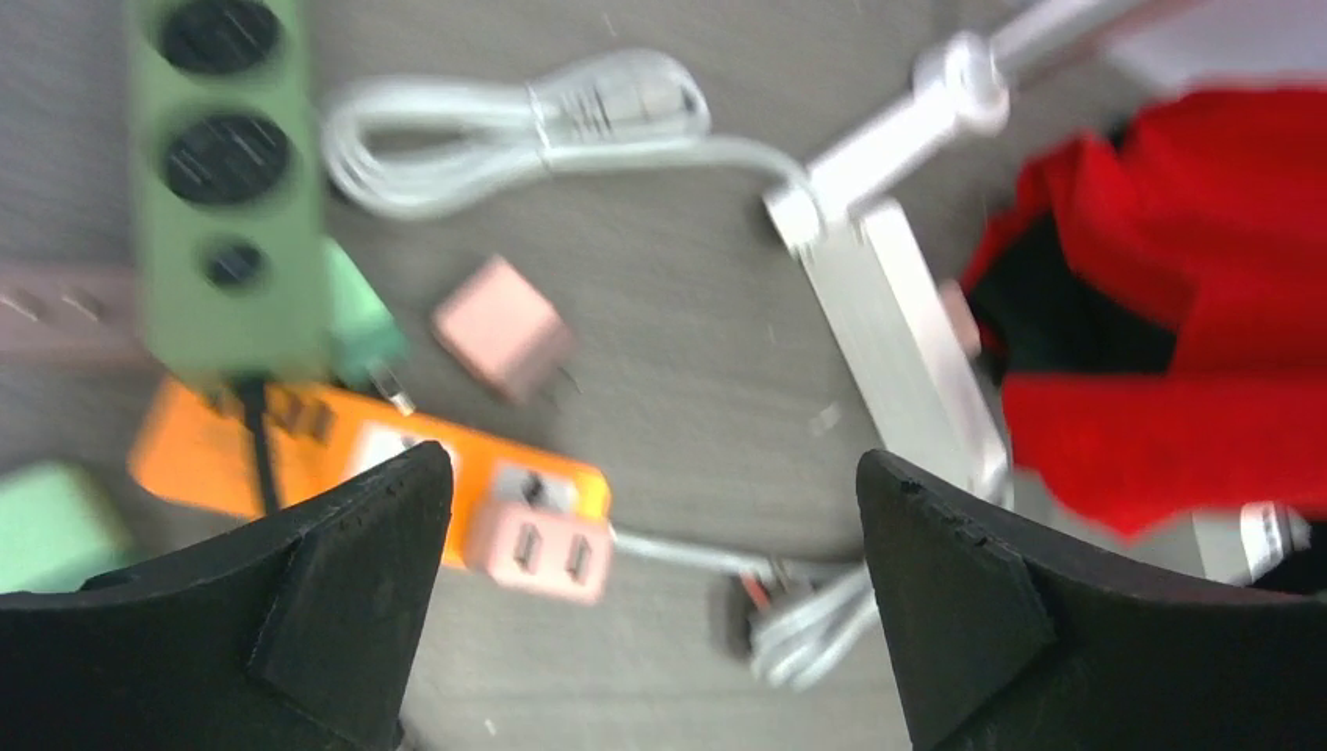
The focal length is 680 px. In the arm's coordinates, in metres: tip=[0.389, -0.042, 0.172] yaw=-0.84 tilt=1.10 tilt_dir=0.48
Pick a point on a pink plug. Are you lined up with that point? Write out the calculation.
Pink plug: at (542, 548)
Spot straight below the gripper: (516, 476)
Gap right in the image ~ -0.001 m
Gap up in the image ~ -0.025 m
Image right, in the arm's axes = (cos(yaw), sin(yaw)) = (cos(-0.84), sin(-0.84)) = (0.667, -0.745)
Image up, in the arm's axes = (-sin(yaw), cos(yaw)) = (0.745, 0.667)
Move = gap right * image right + gap up * image up = -0.001 * (0.667, -0.745) + (-0.025) * (0.745, 0.667) = (-0.019, -0.016) m
Target = tip + move = (0.389, -0.042) + (-0.019, -0.016) = (0.370, -0.058) m
Distance to move = sqrt((-0.019)**2 + (-0.016)**2) = 0.025 m
Lined up (within 0.02 m)? 0.025 >= 0.02, so no
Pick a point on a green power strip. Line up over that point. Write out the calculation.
Green power strip: at (219, 174)
Spot straight below the gripper: (516, 476)
Gap right in the image ~ -0.100 m
Gap up in the image ~ 0.084 m
Image right, in the arm's axes = (cos(yaw), sin(yaw)) = (cos(-0.84), sin(-0.84)) = (0.667, -0.745)
Image up, in the arm's axes = (-sin(yaw), cos(yaw)) = (0.745, 0.667)
Move = gap right * image right + gap up * image up = -0.100 * (0.667, -0.745) + 0.084 * (0.745, 0.667) = (-0.004, 0.131) m
Target = tip + move = (0.389, -0.042) + (-0.004, 0.131) = (0.385, 0.089) m
Distance to move = sqrt((-0.004)**2 + 0.131**2) = 0.131 m
Lined up before moving (within 0.02 m)? 0.131 >= 0.02, so no
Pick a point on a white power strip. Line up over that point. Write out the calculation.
White power strip: at (908, 329)
Spot straight below the gripper: (516, 476)
Gap right in the image ~ 0.188 m
Gap up in the image ~ 0.073 m
Image right, in the arm's axes = (cos(yaw), sin(yaw)) = (cos(-0.84), sin(-0.84)) = (0.667, -0.745)
Image up, in the arm's axes = (-sin(yaw), cos(yaw)) = (0.745, 0.667)
Move = gap right * image right + gap up * image up = 0.188 * (0.667, -0.745) + 0.073 * (0.745, 0.667) = (0.180, -0.091) m
Target = tip + move = (0.389, -0.042) + (0.180, -0.091) = (0.569, -0.133) m
Distance to move = sqrt(0.180**2 + (-0.091)**2) = 0.202 m
Lined up before moving (within 0.02 m)? 0.202 >= 0.02, so no
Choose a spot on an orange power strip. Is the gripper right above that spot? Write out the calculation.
Orange power strip: at (204, 454)
Spot straight below the gripper: (516, 476)
Gap right in the image ~ -0.102 m
Gap up in the image ~ 0.006 m
Image right, in the arm's axes = (cos(yaw), sin(yaw)) = (cos(-0.84), sin(-0.84)) = (0.667, -0.745)
Image up, in the arm's axes = (-sin(yaw), cos(yaw)) = (0.745, 0.667)
Move = gap right * image right + gap up * image up = -0.102 * (0.667, -0.745) + 0.006 * (0.745, 0.667) = (-0.064, 0.080) m
Target = tip + move = (0.389, -0.042) + (-0.064, 0.080) = (0.325, 0.038) m
Distance to move = sqrt((-0.064)**2 + 0.080**2) = 0.102 m
Lined up (within 0.02 m)? 0.102 >= 0.02, so no
